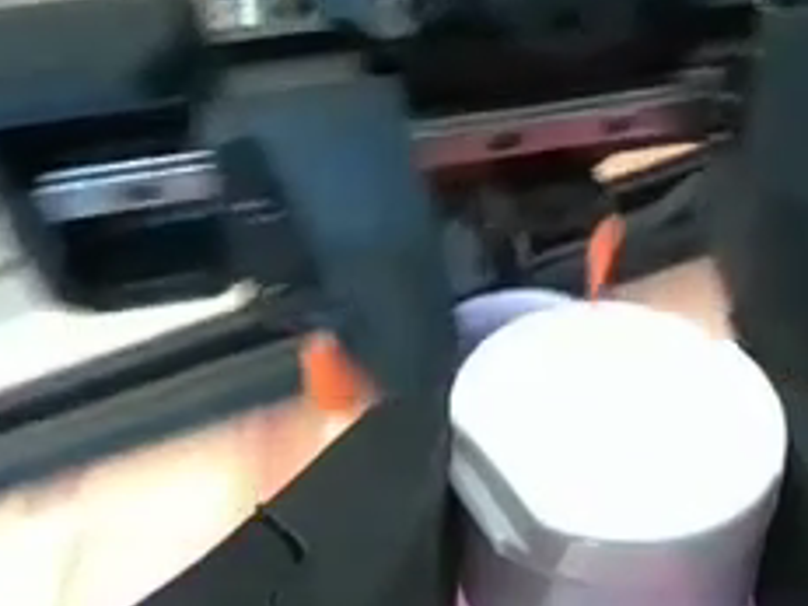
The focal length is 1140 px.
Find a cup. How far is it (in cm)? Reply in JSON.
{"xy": [613, 408], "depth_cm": 9.0}
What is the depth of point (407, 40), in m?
0.180
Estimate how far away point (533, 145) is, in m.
0.193
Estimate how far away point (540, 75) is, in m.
0.186
